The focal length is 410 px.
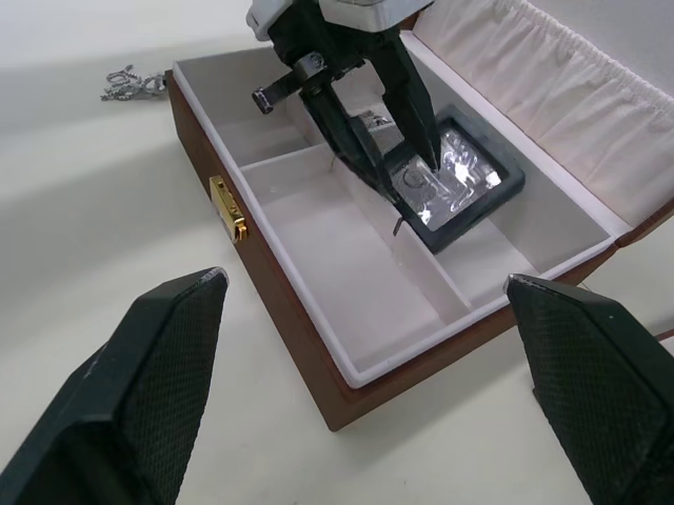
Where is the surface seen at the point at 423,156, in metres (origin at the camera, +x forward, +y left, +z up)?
(0.243, -0.052, 0.056)

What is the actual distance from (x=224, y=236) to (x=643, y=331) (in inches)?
8.47

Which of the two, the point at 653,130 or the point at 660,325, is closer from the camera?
the point at 653,130

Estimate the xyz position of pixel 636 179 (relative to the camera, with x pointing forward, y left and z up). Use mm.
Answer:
(215, -160, 38)

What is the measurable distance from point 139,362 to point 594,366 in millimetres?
75

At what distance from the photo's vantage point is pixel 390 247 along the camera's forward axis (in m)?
0.248

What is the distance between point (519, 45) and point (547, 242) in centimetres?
12.2

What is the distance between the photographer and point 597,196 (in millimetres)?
231

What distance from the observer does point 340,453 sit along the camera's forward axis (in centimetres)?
18.7

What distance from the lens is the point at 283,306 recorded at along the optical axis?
18.9 centimetres

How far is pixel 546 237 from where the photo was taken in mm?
241

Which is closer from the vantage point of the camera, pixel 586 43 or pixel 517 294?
pixel 517 294

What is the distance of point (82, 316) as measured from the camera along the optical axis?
20.6 cm

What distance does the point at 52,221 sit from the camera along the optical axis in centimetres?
23.6

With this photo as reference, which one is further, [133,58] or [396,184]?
[133,58]

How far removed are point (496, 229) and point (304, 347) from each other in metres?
0.158

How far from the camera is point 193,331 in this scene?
0.262 ft

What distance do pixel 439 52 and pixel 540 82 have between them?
0.270 feet

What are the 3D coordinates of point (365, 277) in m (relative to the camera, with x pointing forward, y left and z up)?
(0.236, -0.017, -0.015)

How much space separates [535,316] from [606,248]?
0.502 ft

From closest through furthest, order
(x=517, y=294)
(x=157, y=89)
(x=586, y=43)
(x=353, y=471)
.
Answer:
(x=517, y=294) → (x=353, y=471) → (x=586, y=43) → (x=157, y=89)

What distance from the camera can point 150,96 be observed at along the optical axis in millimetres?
314

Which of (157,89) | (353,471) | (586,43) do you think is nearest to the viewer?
(353,471)
